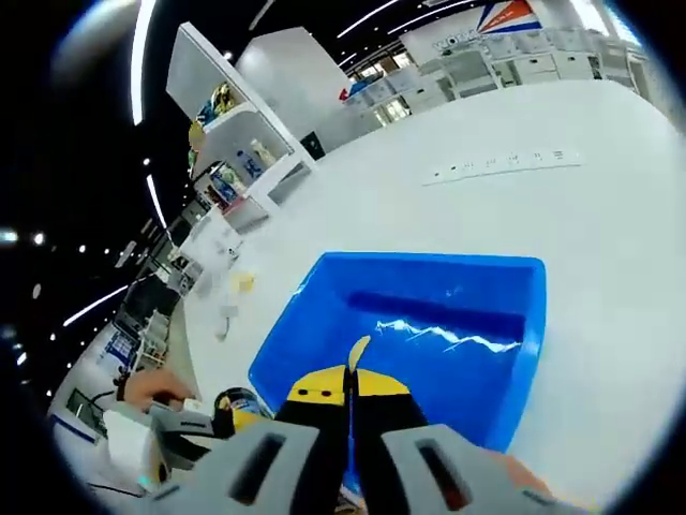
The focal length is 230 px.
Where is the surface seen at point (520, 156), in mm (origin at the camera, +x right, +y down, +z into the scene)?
(273, -168, 270)

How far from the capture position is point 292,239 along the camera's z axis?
1.928 ft

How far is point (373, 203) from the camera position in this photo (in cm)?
44.5

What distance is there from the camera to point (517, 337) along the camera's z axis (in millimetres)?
143

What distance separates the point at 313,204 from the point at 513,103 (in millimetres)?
692

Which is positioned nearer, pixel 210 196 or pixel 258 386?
pixel 258 386

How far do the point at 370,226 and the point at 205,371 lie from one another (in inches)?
20.63

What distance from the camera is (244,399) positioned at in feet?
0.77

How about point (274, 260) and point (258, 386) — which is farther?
point (274, 260)

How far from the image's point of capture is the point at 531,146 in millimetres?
265

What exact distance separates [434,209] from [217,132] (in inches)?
41.94

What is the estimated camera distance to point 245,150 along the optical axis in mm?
1086

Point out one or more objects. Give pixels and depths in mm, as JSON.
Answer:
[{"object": "blue box", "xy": [429, 322], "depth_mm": 207}]

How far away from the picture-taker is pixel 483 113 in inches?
17.73

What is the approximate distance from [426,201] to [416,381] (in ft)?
0.89

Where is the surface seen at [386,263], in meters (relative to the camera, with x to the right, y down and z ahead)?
(0.028, 0.005, 0.196)

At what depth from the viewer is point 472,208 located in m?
0.27

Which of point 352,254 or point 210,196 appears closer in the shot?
point 352,254
